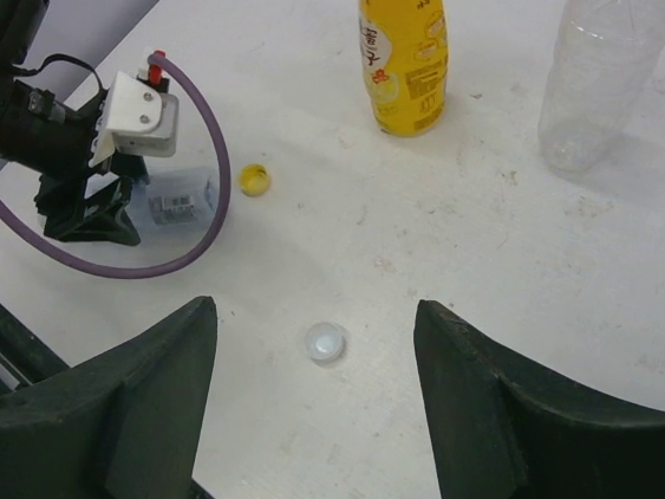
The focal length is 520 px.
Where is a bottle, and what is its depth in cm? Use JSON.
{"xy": [618, 18], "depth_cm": 29.9}
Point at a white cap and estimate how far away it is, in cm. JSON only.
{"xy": [326, 335], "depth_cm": 41.5}
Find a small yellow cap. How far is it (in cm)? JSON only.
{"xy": [253, 177], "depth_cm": 50.8}
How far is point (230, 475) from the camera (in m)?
0.390
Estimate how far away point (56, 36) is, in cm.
60.3
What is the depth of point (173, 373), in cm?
10.3
